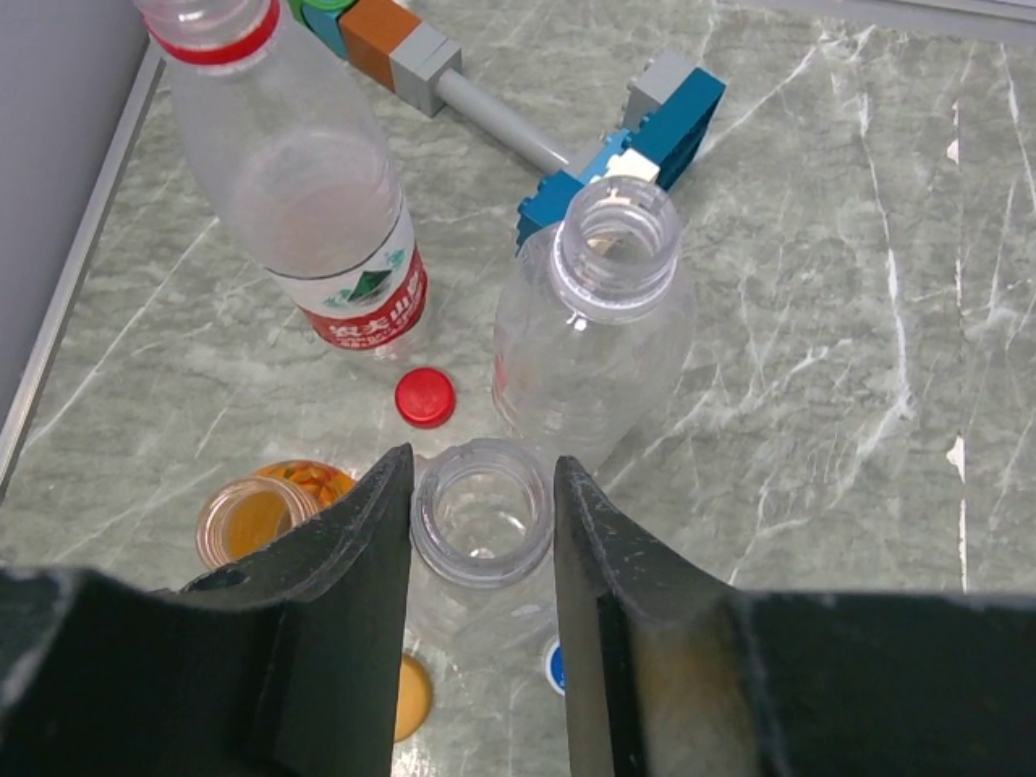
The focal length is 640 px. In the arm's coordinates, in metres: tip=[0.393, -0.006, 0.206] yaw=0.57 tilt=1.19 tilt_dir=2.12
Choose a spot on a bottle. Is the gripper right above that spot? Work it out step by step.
Bottle: pixel (285, 146)
Spot straight below the gripper: (490, 467)
Error right in the image ≈ -0.060 m
Error up in the image ≈ 0.092 m
Image right, in the arm's axes = (cos(yaw), sin(yaw)) = (cos(0.57), sin(0.57)) = (0.842, 0.540)
Image up, in the arm's axes = (-sin(yaw), cos(yaw)) = (-0.540, 0.842)
Move = error right · image right + error up · image up = -0.060 · (0.842, 0.540) + 0.092 · (-0.540, 0.842) = (-0.100, 0.045) m
Target = tip + move = (0.393, -0.006) + (-0.100, 0.045) = (0.293, 0.039) m
Distance to move = √((-0.100)² + 0.045²) = 0.110 m
Lined up (within 0.02 m)? 0.110 ≥ 0.02, so no
